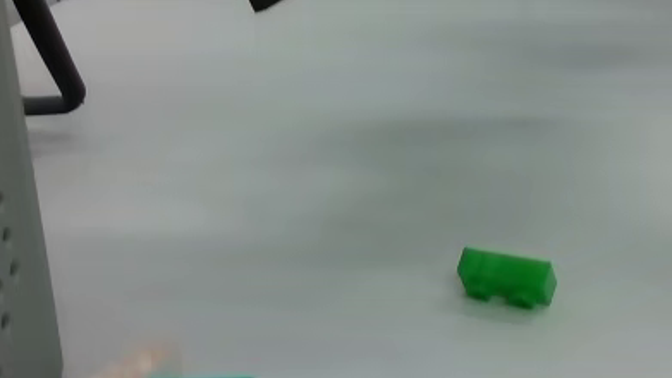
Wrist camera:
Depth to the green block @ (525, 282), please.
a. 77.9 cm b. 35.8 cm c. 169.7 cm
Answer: b
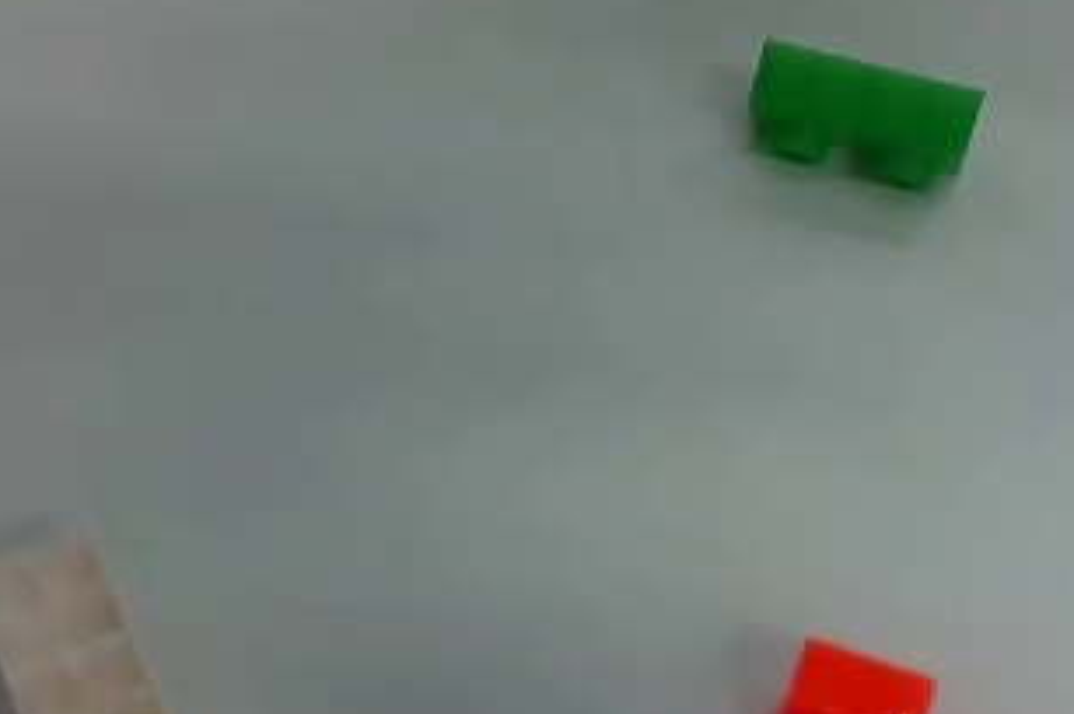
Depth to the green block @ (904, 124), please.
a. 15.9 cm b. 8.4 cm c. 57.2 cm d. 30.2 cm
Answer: d
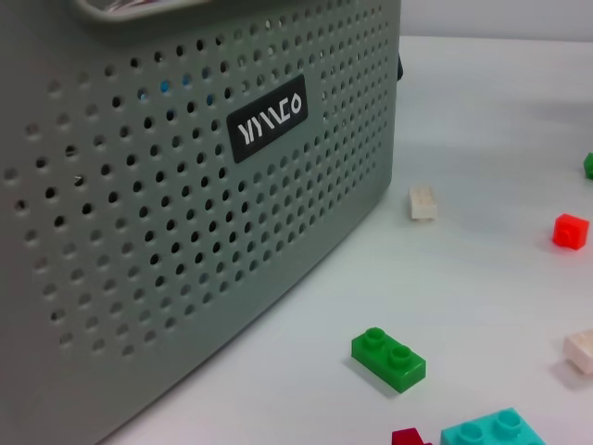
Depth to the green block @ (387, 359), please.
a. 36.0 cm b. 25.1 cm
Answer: b
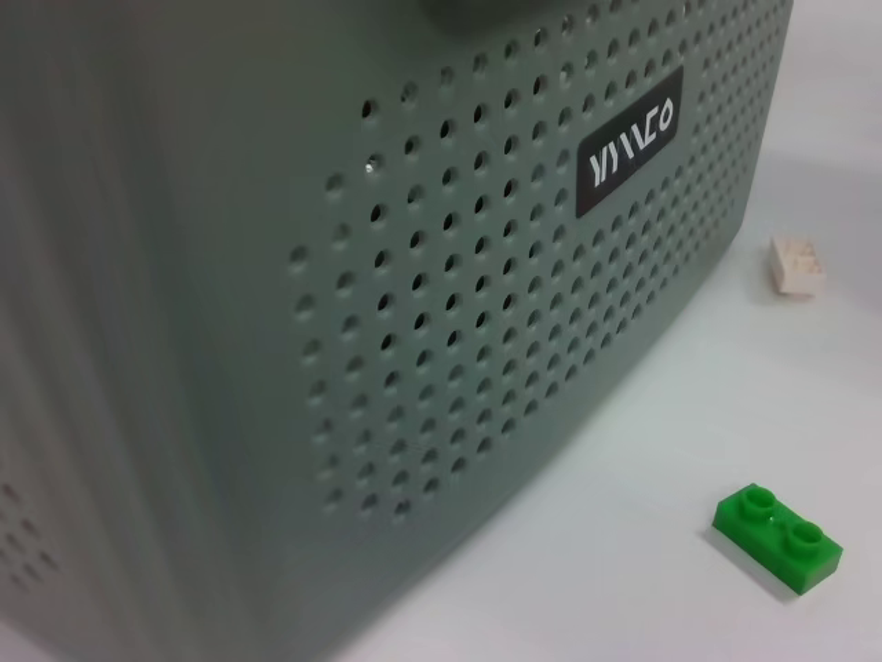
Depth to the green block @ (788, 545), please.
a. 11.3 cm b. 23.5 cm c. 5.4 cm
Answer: b
